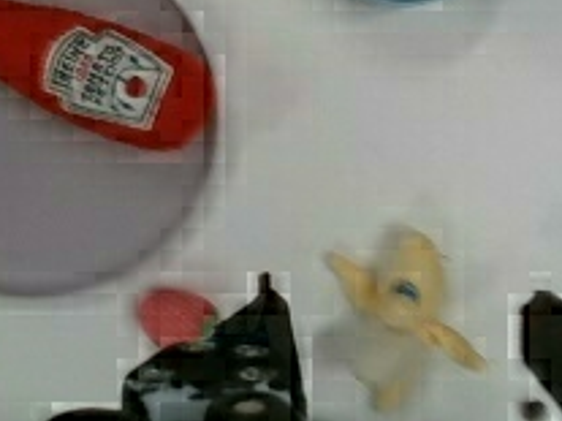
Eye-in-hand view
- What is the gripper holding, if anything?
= Nothing.
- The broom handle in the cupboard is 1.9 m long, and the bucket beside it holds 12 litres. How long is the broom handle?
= The broom handle is 1.9 m long.
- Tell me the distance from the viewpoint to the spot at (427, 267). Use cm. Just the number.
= 57.2
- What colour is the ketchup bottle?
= The ketchup bottle is red.
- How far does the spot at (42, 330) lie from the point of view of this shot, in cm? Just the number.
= 57.0
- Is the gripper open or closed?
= The gripper is open.
